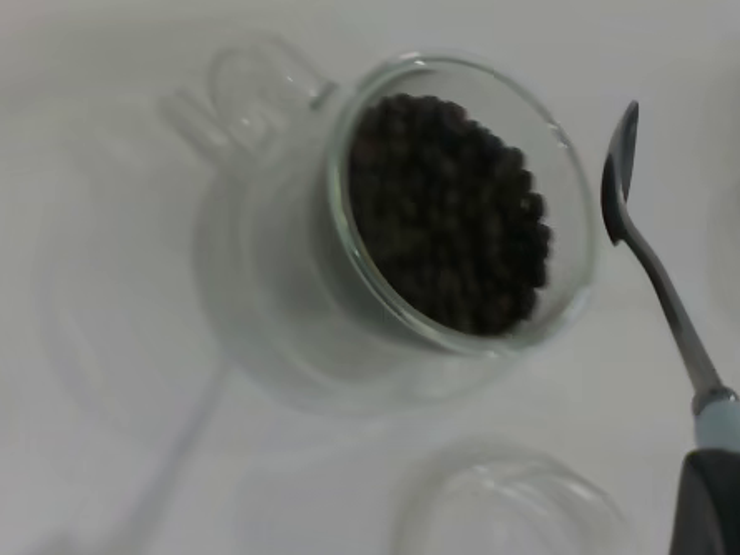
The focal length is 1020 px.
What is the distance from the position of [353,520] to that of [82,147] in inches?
5.79

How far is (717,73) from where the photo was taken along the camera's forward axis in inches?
18.60

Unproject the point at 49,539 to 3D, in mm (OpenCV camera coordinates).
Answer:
(-89, 73, 287)

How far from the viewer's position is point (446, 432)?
1.153 feet

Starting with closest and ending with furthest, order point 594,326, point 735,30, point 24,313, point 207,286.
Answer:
point 24,313, point 207,286, point 594,326, point 735,30

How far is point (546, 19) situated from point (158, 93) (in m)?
0.177

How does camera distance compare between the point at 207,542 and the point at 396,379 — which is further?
the point at 396,379

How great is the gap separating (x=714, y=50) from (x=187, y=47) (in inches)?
10.08

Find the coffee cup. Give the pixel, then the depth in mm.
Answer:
(429, 223), 292 mm

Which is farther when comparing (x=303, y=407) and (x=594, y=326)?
(x=594, y=326)

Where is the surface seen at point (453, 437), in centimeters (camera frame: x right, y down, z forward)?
(2.9, 5.6, 35.2)

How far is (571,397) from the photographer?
38.0cm

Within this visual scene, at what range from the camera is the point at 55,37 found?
1.093 feet

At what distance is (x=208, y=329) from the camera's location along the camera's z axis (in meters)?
0.325

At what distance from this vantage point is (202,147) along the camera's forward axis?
344mm

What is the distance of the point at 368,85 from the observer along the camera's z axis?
11.08 inches

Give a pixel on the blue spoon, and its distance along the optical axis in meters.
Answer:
(666, 283), 0.418 meters

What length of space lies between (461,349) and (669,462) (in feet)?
0.520

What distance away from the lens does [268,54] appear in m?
0.368
